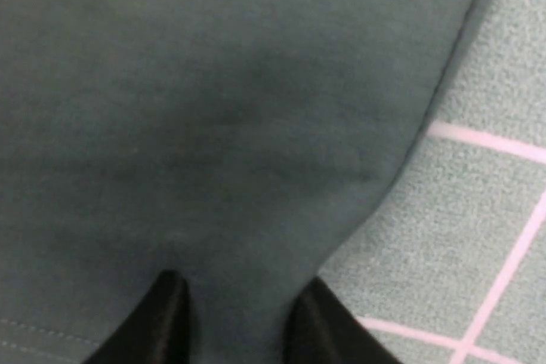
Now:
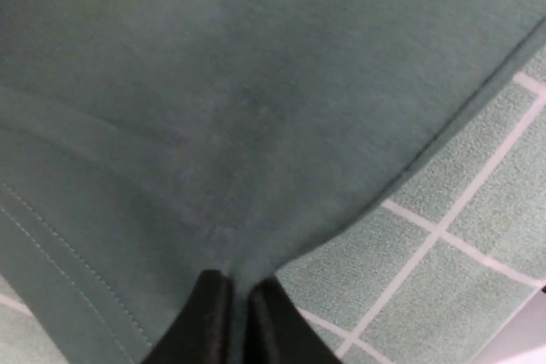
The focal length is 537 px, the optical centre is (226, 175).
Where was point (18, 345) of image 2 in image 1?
out of view
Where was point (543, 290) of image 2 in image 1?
out of view
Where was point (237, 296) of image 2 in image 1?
on the gripper
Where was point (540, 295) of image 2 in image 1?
out of view
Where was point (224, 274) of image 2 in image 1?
on the gripper
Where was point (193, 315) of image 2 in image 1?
on the gripper
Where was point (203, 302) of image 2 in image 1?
on the gripper
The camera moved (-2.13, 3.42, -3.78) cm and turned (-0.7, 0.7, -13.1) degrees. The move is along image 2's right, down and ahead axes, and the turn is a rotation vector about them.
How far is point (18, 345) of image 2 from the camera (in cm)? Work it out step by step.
Match in image 1: out of view, so can't triangulate
Depth ≈ 19.3 cm
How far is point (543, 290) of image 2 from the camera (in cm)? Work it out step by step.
Match in image 1: out of view, so can't triangulate
Depth ≈ 17.5 cm
